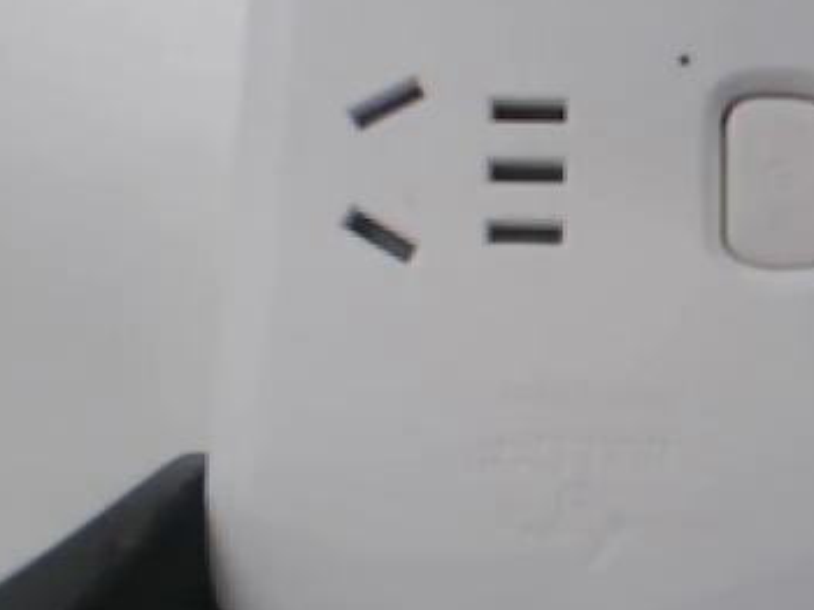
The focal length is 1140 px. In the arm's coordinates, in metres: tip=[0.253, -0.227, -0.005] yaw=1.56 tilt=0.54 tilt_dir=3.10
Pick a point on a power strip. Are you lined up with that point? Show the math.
Power strip: pixel (582, 429)
Spot straight below the gripper: (581, 577)
Offset right in the image ≈ 0.000 m
Offset up in the image ≈ 0.015 m
Image right, in the arm's axes = (cos(yaw), sin(yaw)) = (cos(1.56), sin(1.56)) = (0.011, 1.000)
Image up, in the arm's axes = (-sin(yaw), cos(yaw)) = (-1.000, 0.011)
Move = offset right × image right + offset up × image up = 0.000 × (0.011, 1.000) + 0.015 × (-1.000, 0.011) = (-0.015, 0.000) m
Target = tip + move = (0.253, -0.227) + (-0.015, 0.000) = (0.238, -0.227) m
Length of the move = √((-0.015)² + 0.000²) = 0.015 m
Lined up (within 0.02 m)? 0.015 < 0.02, so yes
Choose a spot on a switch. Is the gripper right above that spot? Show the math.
Switch: pixel (784, 182)
Spot straight below the gripper: (581, 577)
Offset right in the image ≈ 0.020 m
Offset up in the image ≈ 0.038 m
Image right, in the arm's axes = (cos(yaw), sin(yaw)) = (cos(1.56), sin(1.56)) = (0.011, 1.000)
Image up, in the arm's axes = (-sin(yaw), cos(yaw)) = (-1.000, 0.011)
Move = offset right × image right + offset up × image up = 0.020 × (0.011, 1.000) + 0.038 × (-1.000, 0.011) = (-0.038, 0.020) m
Target = tip + move = (0.253, -0.227) + (-0.038, 0.020) = (0.215, -0.207) m
Length of the move = √((-0.038)² + 0.020²) = 0.043 m
Lined up (within 0.02 m)? 0.043 ≥ 0.02, so no
